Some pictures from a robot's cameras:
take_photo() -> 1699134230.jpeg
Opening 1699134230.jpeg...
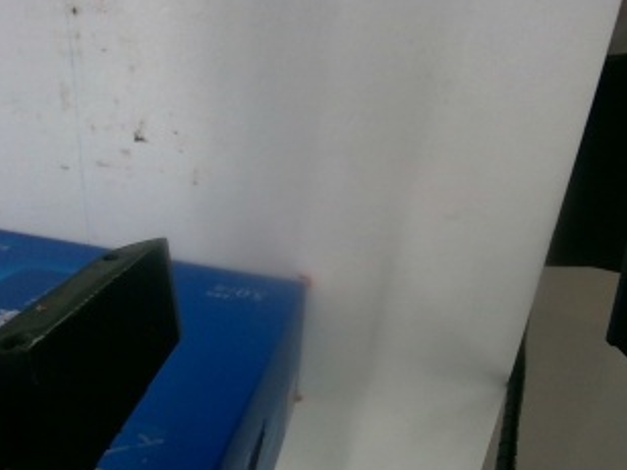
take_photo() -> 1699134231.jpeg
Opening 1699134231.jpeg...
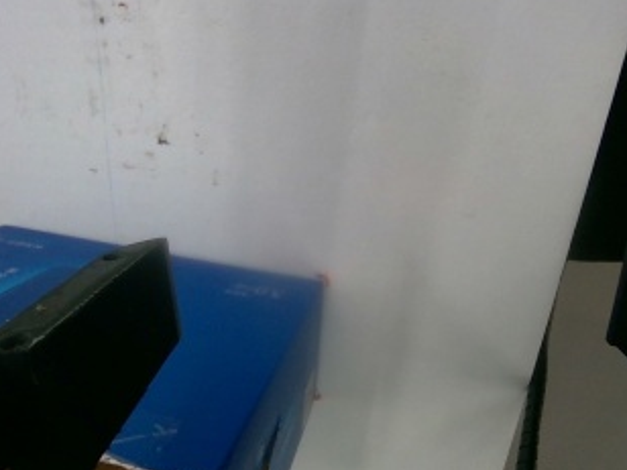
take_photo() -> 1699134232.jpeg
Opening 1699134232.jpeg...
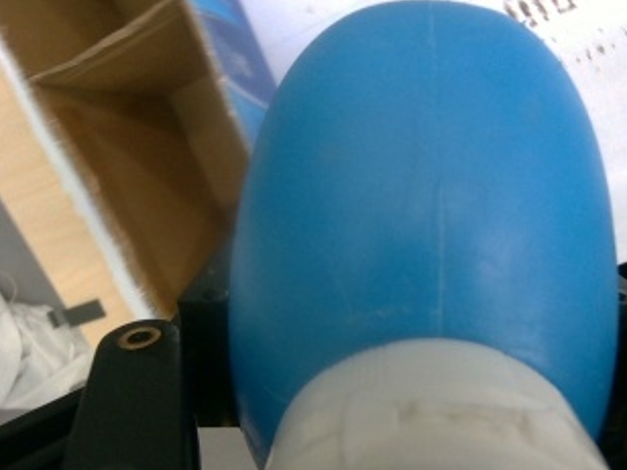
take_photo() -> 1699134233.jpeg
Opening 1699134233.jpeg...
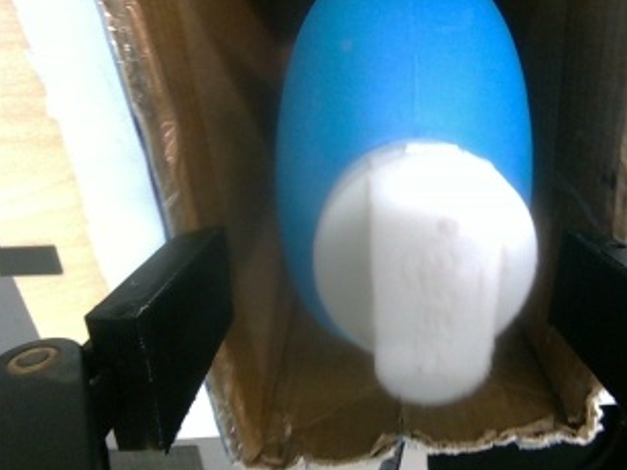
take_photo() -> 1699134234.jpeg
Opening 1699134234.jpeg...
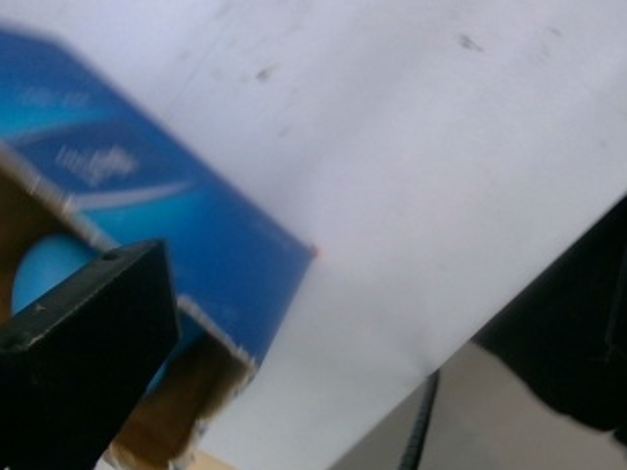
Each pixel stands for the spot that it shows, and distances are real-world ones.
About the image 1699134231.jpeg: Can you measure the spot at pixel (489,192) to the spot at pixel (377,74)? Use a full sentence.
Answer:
In the real scene, the spot at pixel (489,192) and the spot at pixel (377,74) are separated by 0.094 m, point to point.
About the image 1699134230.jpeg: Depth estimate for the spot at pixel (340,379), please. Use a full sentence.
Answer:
Looking through the camera, the spot at pixel (340,379) is about 0.314 m away.
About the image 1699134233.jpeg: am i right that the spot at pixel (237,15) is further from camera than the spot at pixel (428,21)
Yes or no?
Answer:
yes
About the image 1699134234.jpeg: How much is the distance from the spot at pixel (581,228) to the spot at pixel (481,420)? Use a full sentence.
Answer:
A straight line from the spot at pixel (581,228) to the spot at pixel (481,420) would be 0.843 m long.
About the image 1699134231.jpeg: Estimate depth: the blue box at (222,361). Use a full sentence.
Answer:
Seen from the camera, the blue box at (222,361) lies at a depth of 0.211 m.
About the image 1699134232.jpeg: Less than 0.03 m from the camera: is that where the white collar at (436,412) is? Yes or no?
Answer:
no
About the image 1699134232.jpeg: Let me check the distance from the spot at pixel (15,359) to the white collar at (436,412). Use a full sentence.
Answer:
A string stretched from the spot at pixel (15,359) to the white collar at (436,412) would measure 1.518 m.
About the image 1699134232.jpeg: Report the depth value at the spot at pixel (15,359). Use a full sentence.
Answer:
The camera sees the spot at pixel (15,359) at a depth of 1.277 m.
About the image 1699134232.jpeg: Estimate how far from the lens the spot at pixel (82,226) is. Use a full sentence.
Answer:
The spot at pixel (82,226) appears at a camera distance of 0.467 m.
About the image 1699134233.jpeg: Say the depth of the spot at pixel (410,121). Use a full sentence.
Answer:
The camera sees the spot at pixel (410,121) at a depth of 0.080 m.
